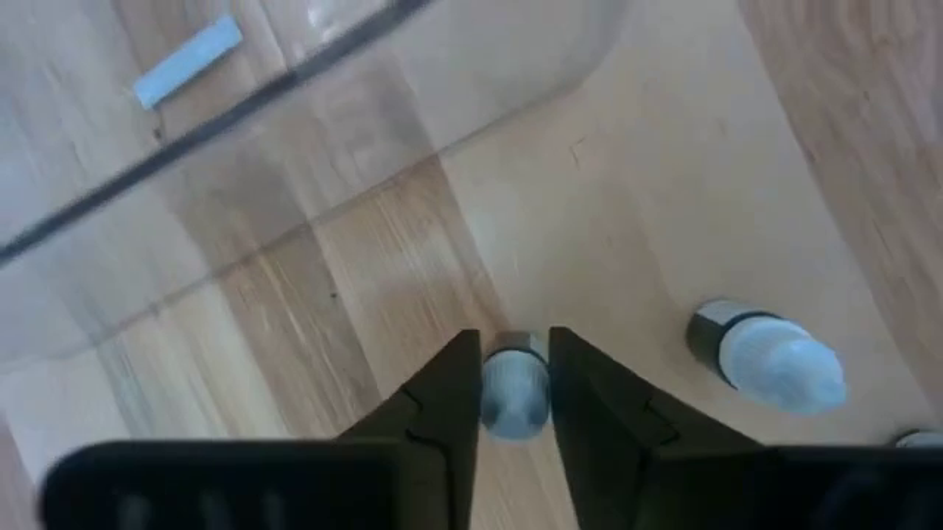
Question: Is the small bottle near <758, 348> more than 4 cm in width?
Answer: no

Question: The small bottle near <758, 348> is how far from the camera? (Unit: cm) Just the number.
Answer: 10.2

Question: Next: overall length of the small bottle near <758, 348>. (Unit: cm) Just the number.
Answer: 4.0

